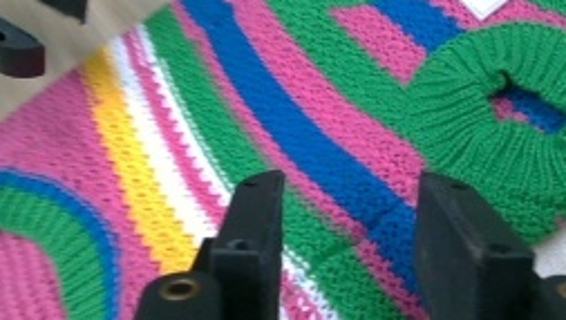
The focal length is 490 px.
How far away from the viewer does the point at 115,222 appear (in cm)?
16.8

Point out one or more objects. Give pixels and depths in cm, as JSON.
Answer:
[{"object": "sweater", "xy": [276, 117], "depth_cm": 16.6}]

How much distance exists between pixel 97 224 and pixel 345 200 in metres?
0.088

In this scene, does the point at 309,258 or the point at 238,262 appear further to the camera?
the point at 309,258

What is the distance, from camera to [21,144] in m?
0.196

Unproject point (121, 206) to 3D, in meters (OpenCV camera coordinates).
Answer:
(-0.056, 0.016, 0.170)

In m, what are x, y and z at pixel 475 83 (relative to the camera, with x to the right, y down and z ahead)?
(0.059, -0.023, 0.146)

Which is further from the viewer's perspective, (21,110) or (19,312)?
(21,110)

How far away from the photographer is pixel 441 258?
0.085 meters

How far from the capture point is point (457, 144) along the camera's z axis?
0.140 metres

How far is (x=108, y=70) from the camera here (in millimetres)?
201

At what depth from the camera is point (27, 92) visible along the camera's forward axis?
22.3 centimetres

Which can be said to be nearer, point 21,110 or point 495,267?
point 495,267

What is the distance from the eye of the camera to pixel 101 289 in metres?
0.157

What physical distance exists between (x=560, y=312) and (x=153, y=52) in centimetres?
17.3

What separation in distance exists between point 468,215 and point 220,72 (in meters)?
0.123

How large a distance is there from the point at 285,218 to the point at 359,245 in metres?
0.024

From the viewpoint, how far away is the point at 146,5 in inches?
8.78
